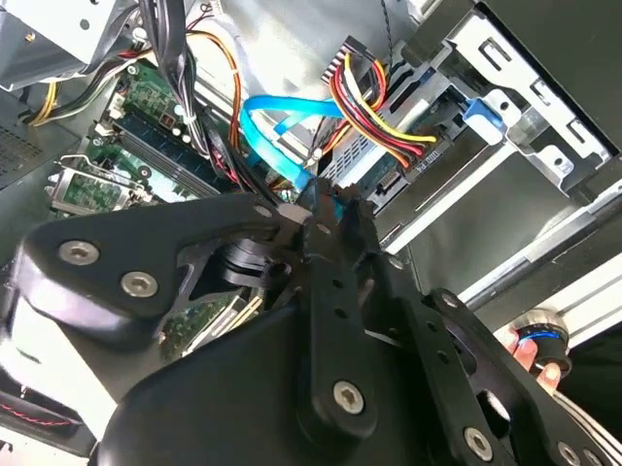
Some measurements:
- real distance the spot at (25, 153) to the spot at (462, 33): 30.4 centimetres
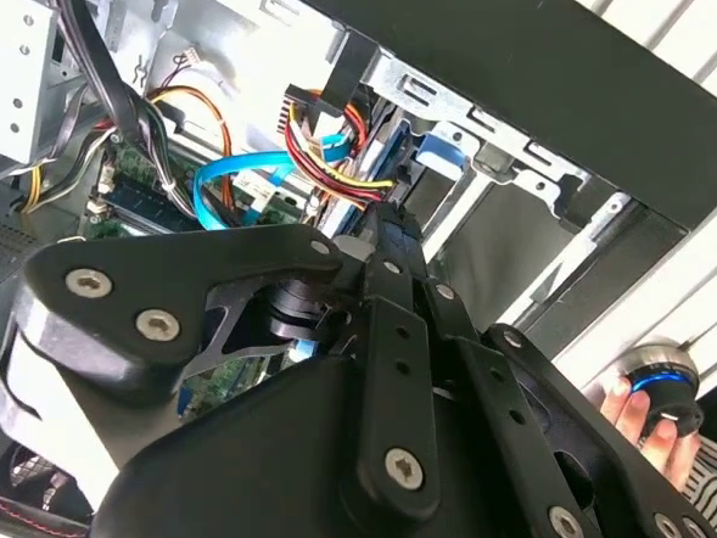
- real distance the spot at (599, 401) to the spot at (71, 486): 43.2 centimetres
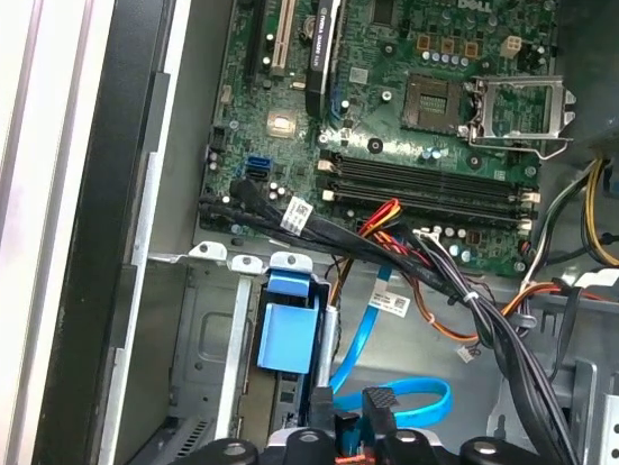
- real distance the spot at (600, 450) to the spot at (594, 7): 28.7 centimetres
